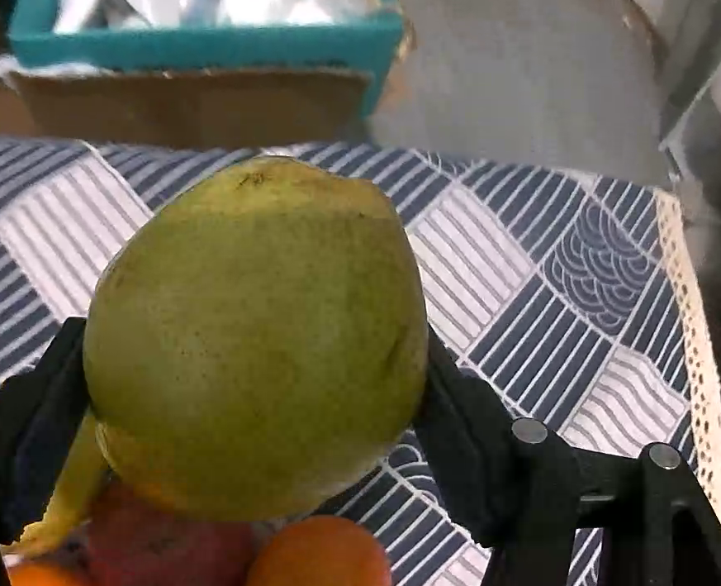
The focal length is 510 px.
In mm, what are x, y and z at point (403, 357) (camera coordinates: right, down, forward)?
(8, 11, 87)

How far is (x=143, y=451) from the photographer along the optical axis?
81 millimetres

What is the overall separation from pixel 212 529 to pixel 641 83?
1399 mm

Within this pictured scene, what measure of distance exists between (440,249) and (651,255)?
163mm

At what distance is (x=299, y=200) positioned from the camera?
0.08 metres

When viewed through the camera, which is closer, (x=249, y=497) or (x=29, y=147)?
(x=249, y=497)

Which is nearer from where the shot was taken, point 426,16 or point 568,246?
point 568,246

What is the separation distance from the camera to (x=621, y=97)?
107.4 cm

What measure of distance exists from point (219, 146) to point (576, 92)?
35.38 inches

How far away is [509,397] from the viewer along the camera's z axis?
276 mm

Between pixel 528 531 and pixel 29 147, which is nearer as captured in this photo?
pixel 528 531

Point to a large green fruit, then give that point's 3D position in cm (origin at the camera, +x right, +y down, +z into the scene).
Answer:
(258, 341), at (-1.5, 0.7, 7.4)

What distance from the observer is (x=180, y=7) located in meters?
0.38

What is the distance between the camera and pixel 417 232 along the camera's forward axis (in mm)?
286

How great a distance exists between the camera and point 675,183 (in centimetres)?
92.8

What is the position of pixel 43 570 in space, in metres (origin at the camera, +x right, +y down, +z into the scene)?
(-0.114, 0.119, 0.153)

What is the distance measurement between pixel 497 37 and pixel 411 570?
1.12m

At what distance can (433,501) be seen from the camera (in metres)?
0.24
